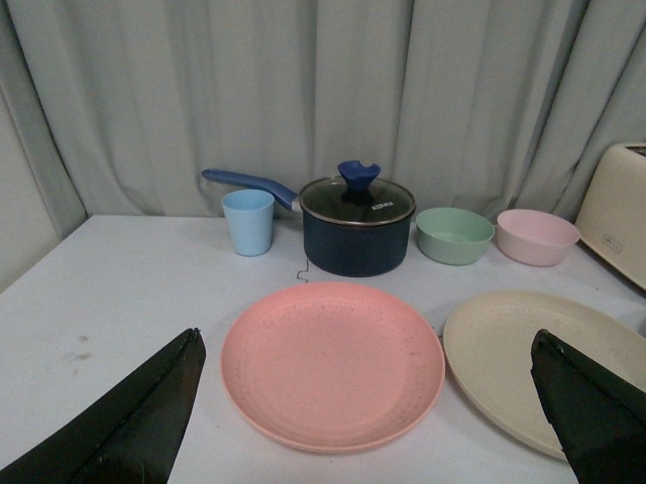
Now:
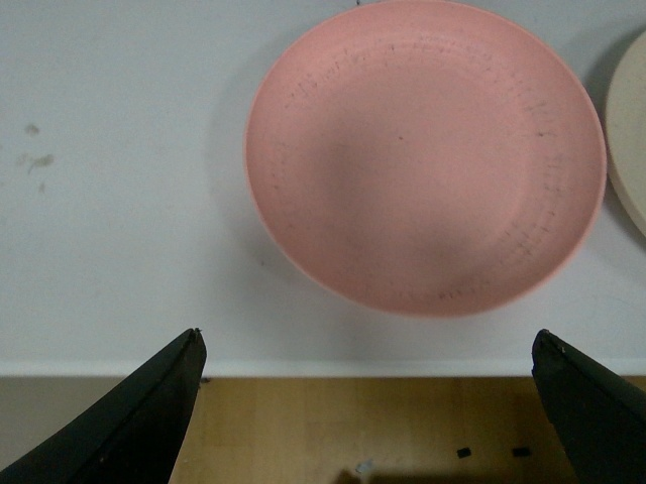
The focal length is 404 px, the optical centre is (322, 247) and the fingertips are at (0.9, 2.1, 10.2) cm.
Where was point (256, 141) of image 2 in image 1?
[229, 349]
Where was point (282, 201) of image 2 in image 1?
[240, 384]
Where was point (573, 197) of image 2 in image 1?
[431, 387]
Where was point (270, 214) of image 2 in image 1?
[231, 389]
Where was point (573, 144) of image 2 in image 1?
[430, 358]
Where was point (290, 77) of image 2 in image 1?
[258, 316]
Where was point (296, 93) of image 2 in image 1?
[260, 326]
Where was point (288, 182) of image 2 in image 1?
[246, 374]
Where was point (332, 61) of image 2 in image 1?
[285, 311]
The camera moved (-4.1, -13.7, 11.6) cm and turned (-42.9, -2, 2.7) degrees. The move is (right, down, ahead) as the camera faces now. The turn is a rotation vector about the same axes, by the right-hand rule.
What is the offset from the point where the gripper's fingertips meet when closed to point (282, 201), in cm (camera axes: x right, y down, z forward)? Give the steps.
Match in image 1: (240, 384)
Lens distortion: small
Without the rotation = (240, 384) rotated by (42.9, 2, -2.7) degrees = (252, 70)
Parallax in y = 70 − 201 = -131 px
Pixels from centre = 70 − 247 = -177 px
Depth = (focal length × move down − pixels from centre × move ahead) / parallax = (404 × (-13.7) − (-177) × 11.6) / (-131) = (-5534.8 − (-2053.2)) / (-131) = -3481.6 / (-131) = 26.6 cm
Right of the camera = (x − centre x) × depth / focal length = (282 − 322) × 26.6 / 404 = -2.6 cm
Down from the camera = (y − centre y) × depth / focal length = (201 − 247) × 26.6 / 404 = -3.0 cm
Offset = (right, down, depth) − fingertips = (-2.6, -3.0, 26.6) − (0.9, 2.1, 10.2) = (-3.5, -5.1, 16.4) cm
Between the fingers? no
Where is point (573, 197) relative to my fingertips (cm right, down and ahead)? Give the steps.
Match in image 1: (431, 387)
Lens distortion: small
Without the rotation = (431, 387) rotated by (42.9, 2, -2.7) degrees = (450, 63)
Parallax in y = 63 − 197 = -134 px
Pixels from centre = 63 − 247 = -184 px
Depth = (focal length × move down − pixels from centre × move ahead) / parallax = (404 × (-13.7) − (-184) × 11.6) / (-134) = (-5534.8 − (-2134.4)) / (-134) = -3400.4 / (-134) = 25.4 cm
Right of the camera ≈ 16.0 cm
Down from the camera ≈ -3.2 cm
Offset = (right, down, depth) − fingertips = (16.0, -3.2, 25.4) − (0.9, 2.1, 10.2) = (15.1, -5.3, 15.2) cm
Between the fingers? no
